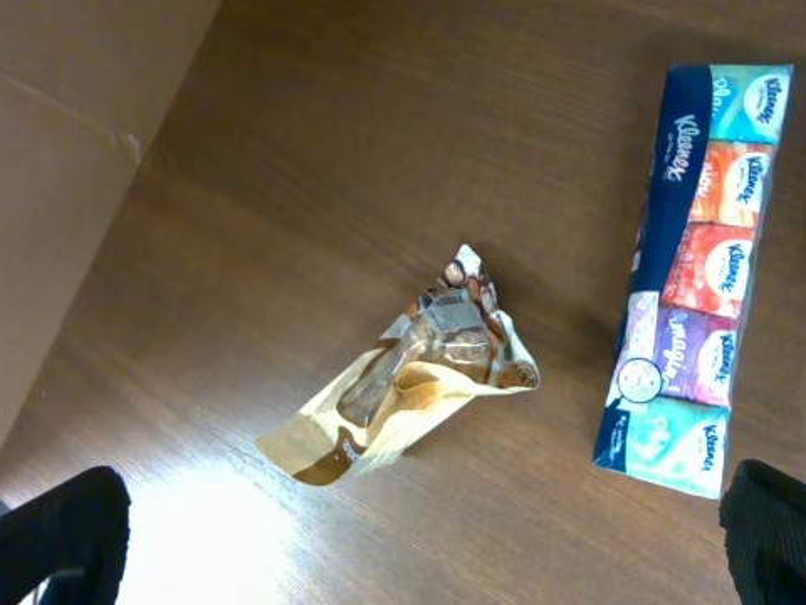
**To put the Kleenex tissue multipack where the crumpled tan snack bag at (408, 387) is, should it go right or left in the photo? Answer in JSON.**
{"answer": "left"}

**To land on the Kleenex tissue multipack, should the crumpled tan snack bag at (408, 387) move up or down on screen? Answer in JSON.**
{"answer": "up"}

